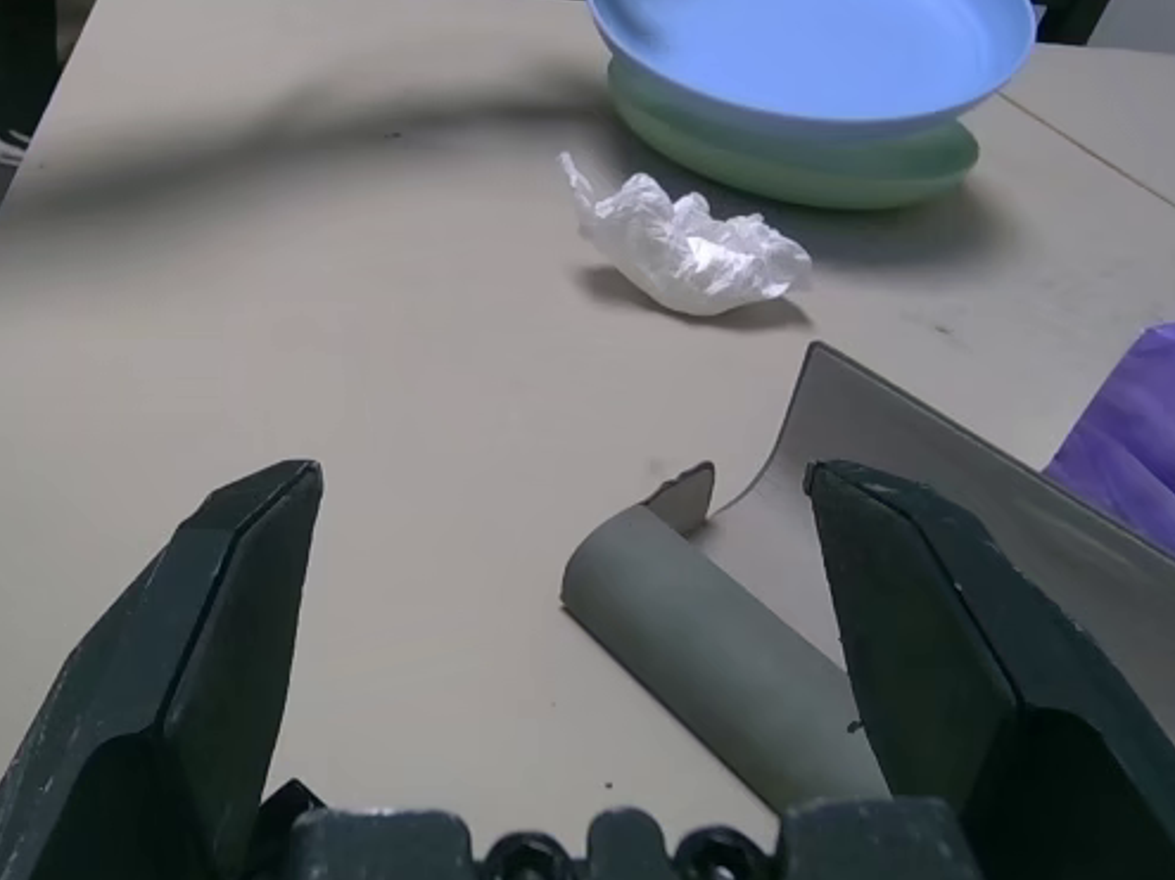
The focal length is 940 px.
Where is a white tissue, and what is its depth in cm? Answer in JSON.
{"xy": [703, 266], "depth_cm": 33.7}
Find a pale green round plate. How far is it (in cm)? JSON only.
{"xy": [903, 171], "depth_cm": 41.6}
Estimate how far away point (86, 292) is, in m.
0.303
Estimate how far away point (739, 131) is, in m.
0.408
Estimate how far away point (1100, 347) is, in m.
0.380
